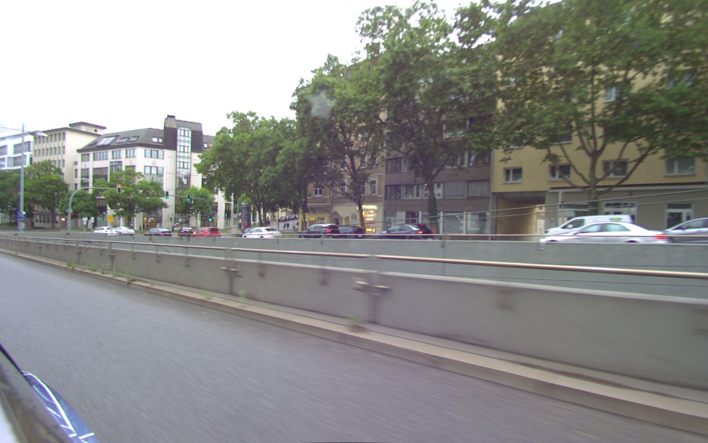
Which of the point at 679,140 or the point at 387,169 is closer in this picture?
the point at 679,140

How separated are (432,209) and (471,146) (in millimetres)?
6326

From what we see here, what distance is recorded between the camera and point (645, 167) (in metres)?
26.6

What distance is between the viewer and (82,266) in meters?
13.0

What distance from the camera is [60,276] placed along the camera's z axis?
11.6 metres

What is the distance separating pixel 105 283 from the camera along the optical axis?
9821mm

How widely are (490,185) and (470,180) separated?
205 cm

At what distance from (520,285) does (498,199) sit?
23.8 metres

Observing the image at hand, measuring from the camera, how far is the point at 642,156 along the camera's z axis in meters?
23.5

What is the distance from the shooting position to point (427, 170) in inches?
1262

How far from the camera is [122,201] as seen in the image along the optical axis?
237 feet

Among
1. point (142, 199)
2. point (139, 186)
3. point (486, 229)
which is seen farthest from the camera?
point (139, 186)

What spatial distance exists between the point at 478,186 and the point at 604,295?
1012 inches

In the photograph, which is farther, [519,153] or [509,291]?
[519,153]

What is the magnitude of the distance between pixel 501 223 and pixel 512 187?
388 cm

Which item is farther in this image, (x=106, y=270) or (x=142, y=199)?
(x=142, y=199)

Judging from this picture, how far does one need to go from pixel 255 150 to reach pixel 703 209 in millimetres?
38717

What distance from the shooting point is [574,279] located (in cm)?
1125

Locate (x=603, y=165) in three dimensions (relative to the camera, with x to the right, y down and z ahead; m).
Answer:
(19.87, -4.09, 28.62)

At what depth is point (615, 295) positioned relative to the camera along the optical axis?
10641 mm

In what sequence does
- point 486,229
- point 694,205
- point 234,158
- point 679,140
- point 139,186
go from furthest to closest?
point 139,186, point 234,158, point 486,229, point 694,205, point 679,140

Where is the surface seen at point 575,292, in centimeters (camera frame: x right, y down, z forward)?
(696, 216, 1128)

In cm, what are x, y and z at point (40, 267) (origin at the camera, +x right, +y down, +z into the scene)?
(-1203, 180, 1435)
